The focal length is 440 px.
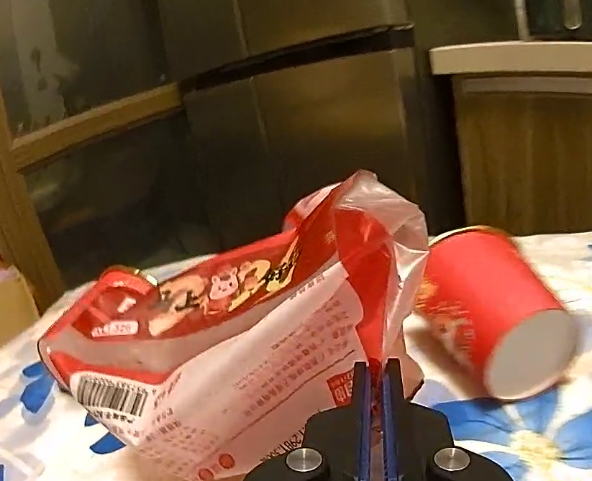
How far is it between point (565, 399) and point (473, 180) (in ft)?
2.27

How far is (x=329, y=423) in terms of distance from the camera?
9.5cm

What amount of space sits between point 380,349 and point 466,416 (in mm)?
98

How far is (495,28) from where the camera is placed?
915 millimetres

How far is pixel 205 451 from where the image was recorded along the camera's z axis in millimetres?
128

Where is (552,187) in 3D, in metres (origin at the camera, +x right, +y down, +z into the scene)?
(0.449, -0.102, 0.680)

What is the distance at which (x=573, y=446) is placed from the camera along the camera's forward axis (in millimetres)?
143

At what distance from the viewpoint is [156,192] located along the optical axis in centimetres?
125.9

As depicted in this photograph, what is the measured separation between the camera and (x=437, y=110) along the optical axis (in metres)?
0.75

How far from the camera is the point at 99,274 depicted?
1.17 m

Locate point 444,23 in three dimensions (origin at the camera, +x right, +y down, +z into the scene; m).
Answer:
(0.274, -0.434, 0.752)

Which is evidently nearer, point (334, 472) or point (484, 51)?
point (334, 472)

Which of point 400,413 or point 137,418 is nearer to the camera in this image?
point 400,413

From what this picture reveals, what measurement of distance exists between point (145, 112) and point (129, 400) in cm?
116.1

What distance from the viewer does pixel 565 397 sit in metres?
0.17

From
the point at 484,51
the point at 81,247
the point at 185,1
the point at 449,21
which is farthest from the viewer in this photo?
the point at 81,247

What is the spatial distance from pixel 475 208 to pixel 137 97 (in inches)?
36.69

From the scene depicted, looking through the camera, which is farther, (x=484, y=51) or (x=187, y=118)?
(x=187, y=118)

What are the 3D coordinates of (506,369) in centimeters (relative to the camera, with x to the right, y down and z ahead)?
(9.0, 5.6, 17.0)

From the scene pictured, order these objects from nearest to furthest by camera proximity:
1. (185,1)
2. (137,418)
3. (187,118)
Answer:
(137,418) < (185,1) < (187,118)

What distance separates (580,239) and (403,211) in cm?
33.2

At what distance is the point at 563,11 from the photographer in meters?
0.72

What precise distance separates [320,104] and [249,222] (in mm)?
432
